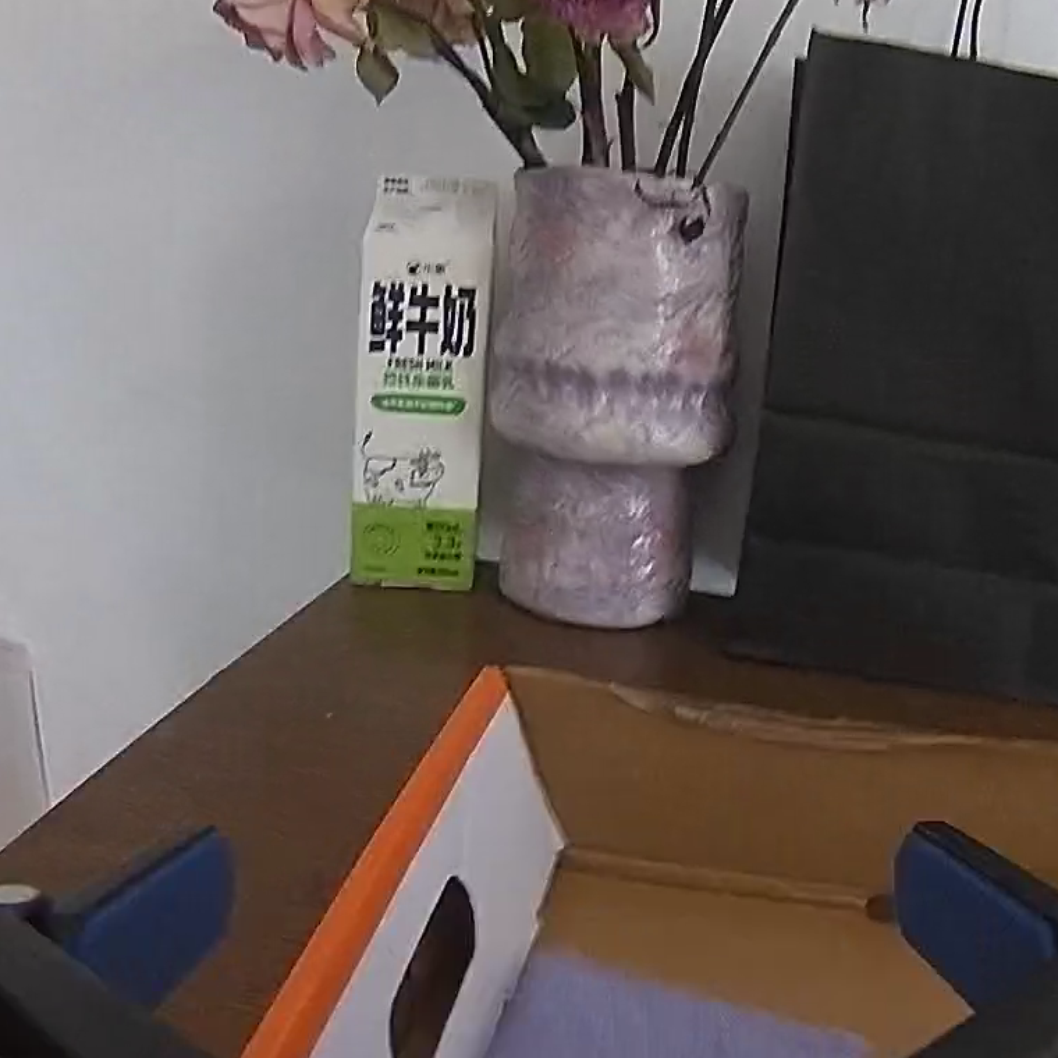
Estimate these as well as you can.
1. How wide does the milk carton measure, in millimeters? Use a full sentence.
Side to side, the width of the milk carton is about 70 mm.
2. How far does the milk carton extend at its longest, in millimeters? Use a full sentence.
Lengthwise, the milk carton comes in at around 235 mm.
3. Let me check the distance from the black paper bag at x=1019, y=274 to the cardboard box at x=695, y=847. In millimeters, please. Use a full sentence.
A string stretched from the black paper bag at x=1019, y=274 to the cardboard box at x=695, y=847 would measure 329 mm.
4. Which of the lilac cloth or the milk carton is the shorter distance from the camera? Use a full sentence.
Between the lilac cloth and the milk carton, the lens is nearest to the lilac cloth.
